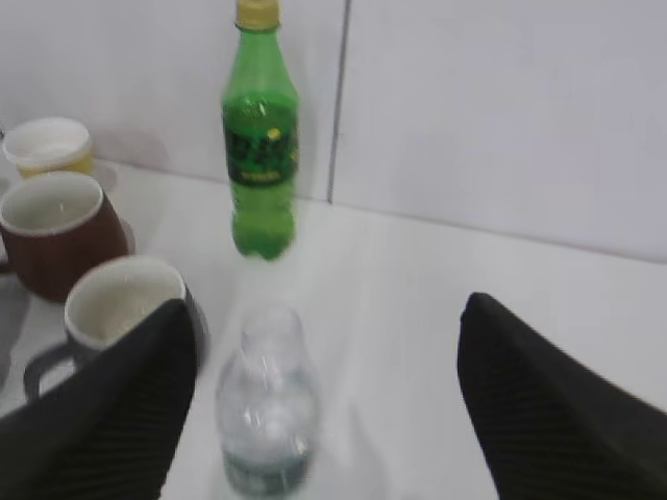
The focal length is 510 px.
what is distance of the spot at pixel (227,407) to the camera
(Unit: m) Answer in JSON.

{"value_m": 0.233}

Do you see a bottle anywhere? Answer in JSON.

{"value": true}

Distance, the spot at pixel (387,24) to the spot at pixel (40,467), in m? Answer in JSON.

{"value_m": 0.396}

